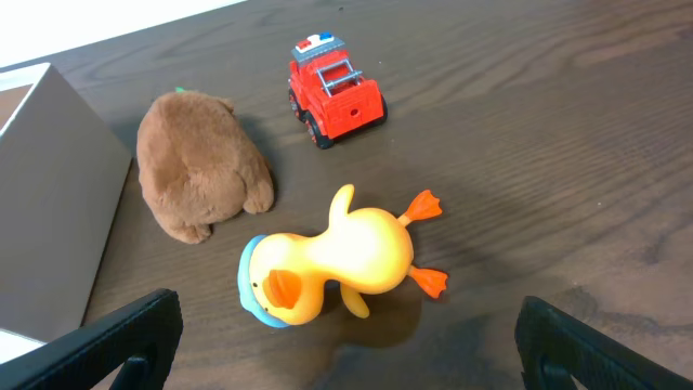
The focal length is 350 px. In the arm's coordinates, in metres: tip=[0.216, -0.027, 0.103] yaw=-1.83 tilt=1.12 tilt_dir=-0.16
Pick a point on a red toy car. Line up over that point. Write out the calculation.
Red toy car: at (338, 102)
Spot straight below the gripper: below the image
Offset right in the image ≈ -0.017 m
Offset up in the image ≈ 0.185 m
Image right, in the arm's axes = (cos(yaw), sin(yaw)) = (cos(-1.83), sin(-1.83)) = (-0.256, -0.967)
Image up, in the arm's axes = (-sin(yaw), cos(yaw)) = (0.967, -0.256)
Move = offset right × image right + offset up × image up = -0.017 × (-0.256, -0.967) + 0.185 × (0.967, -0.256) = (0.183, -0.031) m
New position = tip + move = (0.216, -0.027) + (0.183, -0.031) = (0.399, -0.058) m
Length of the move = √(0.183² + (-0.031)²) = 0.186 m
Already lined up (within 0.02 m)? 0.186 ≥ 0.02, so no
